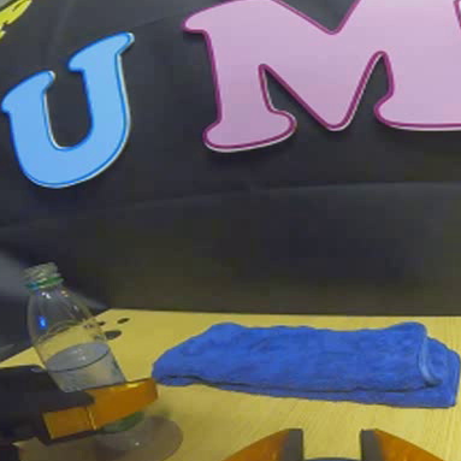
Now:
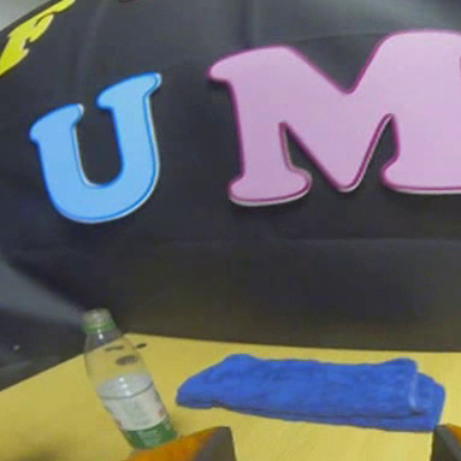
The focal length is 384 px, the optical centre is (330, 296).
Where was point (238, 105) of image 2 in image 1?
[215, 52]
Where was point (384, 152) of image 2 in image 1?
[377, 89]
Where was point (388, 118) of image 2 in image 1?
[379, 55]
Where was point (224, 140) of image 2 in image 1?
[200, 88]
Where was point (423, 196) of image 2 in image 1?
[424, 134]
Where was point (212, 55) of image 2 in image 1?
[187, 11]
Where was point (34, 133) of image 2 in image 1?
[5, 104]
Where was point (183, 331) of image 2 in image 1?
[170, 303]
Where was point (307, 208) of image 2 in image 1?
[293, 153]
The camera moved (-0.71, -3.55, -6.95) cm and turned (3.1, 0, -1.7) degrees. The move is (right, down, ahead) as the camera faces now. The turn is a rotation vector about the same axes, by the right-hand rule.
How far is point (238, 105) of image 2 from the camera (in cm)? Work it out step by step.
Match in image 1: (215, 52)
Lens distortion: too large to triangulate
Estimated depth ≈ 46.9 cm
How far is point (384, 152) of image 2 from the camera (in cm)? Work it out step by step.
Match in image 1: (377, 89)
Lens distortion: too large to triangulate
Estimated depth ≈ 46.3 cm
